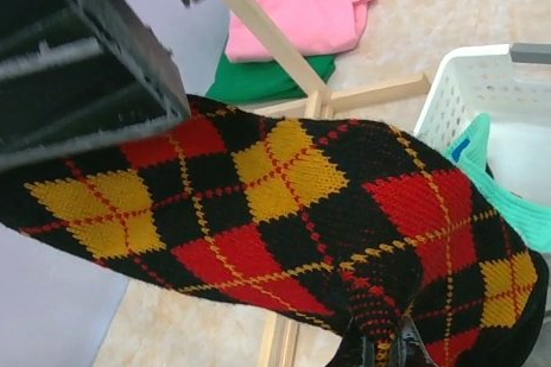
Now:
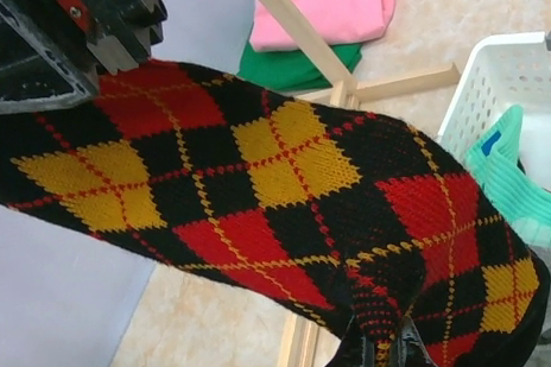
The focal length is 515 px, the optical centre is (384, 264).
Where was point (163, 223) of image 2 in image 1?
moved
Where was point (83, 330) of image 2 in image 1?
[60, 341]
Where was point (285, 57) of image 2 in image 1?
[260, 68]
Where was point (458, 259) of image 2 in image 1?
moved
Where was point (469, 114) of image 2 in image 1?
[439, 123]
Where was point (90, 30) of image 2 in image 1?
moved
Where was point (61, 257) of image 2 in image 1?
[36, 267]
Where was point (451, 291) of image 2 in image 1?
moved
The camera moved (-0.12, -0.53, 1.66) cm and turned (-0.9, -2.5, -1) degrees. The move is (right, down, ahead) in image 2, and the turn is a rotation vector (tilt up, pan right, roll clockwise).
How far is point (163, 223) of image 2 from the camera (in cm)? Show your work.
In image 1: it moved, so can't triangulate
Estimated depth ≈ 15.3 cm
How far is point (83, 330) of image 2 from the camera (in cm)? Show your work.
In image 1: (60, 341)
Lens distortion: small
With the camera's turn undone = (60, 341) rotated by (0.9, 2.5, 1) degrees = (90, 326)
Shift in x = 90 - 83 = 7 px, too small to triangulate
Estimated depth ≈ 68.9 cm
